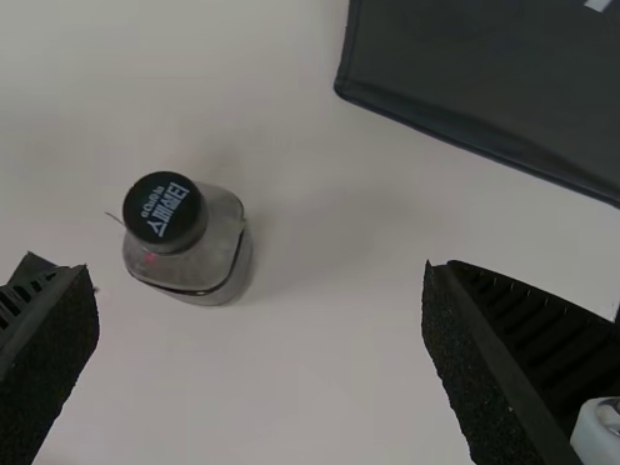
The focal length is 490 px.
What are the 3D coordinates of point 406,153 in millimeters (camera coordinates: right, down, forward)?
(83, -68, 425)

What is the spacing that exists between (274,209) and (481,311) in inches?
12.71

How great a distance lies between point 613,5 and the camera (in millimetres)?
244

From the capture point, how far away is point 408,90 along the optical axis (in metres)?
0.395

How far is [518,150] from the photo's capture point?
406 mm

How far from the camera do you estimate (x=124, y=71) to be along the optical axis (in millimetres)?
438

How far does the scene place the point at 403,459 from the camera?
1.181ft

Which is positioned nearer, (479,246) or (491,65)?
(491,65)

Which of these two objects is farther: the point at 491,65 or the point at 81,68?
the point at 81,68

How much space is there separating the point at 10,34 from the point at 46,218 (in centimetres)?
18.6

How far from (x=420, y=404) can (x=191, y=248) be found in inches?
8.74

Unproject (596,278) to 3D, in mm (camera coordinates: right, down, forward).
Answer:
(233, 37, 402)

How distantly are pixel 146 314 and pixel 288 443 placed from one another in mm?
147

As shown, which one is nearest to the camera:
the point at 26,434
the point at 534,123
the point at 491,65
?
the point at 26,434

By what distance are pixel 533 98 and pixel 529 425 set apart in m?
0.317

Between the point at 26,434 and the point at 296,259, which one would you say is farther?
the point at 296,259

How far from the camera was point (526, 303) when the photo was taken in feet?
0.312

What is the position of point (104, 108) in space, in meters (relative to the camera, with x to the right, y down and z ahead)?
(-0.181, -0.110, 0.428)

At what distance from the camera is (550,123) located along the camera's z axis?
35.5 cm

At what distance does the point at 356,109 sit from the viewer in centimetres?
43.5

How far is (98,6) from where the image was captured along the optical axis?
0.456 metres

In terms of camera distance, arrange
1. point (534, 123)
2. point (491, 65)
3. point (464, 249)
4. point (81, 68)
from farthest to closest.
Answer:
point (81, 68) → point (464, 249) → point (534, 123) → point (491, 65)

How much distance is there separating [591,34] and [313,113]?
222 mm
